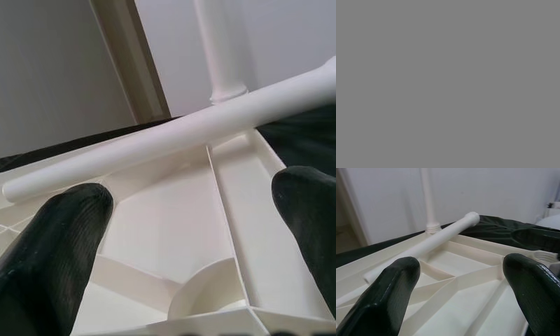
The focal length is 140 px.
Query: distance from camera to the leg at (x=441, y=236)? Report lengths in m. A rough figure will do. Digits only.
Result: 0.37
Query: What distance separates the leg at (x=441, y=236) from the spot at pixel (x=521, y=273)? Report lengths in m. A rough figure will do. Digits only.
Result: 0.29
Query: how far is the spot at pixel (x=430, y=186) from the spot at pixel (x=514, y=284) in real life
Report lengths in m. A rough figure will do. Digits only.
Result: 0.39
